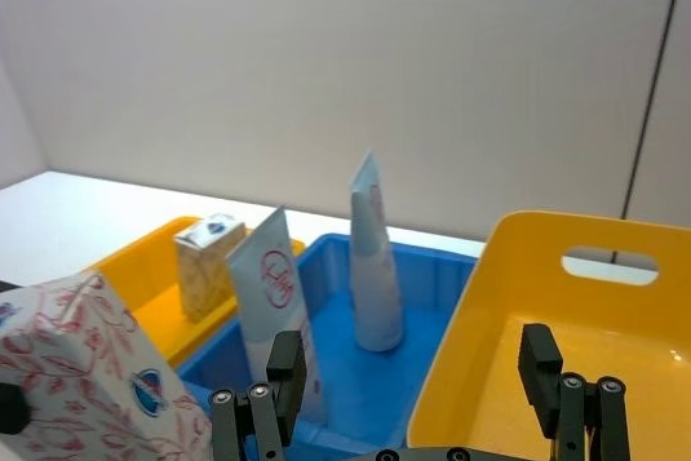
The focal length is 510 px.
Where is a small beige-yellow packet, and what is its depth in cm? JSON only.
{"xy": [208, 265], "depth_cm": 44.1}
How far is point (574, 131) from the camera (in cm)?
48.8
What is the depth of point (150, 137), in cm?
73.4
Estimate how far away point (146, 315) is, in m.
0.50
